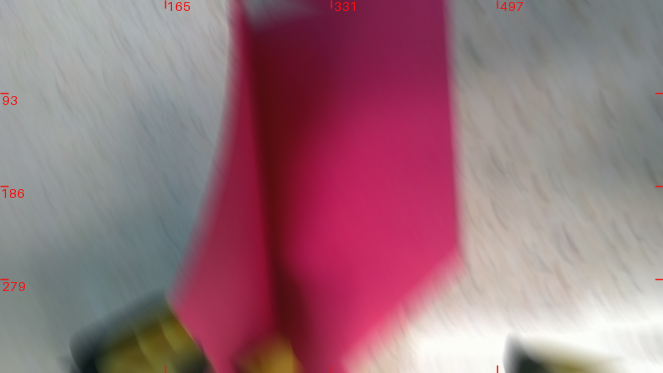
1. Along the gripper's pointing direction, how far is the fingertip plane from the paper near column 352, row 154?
about 94 millimeters
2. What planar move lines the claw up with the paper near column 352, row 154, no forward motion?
2 millimeters to the left, 13 millimeters up
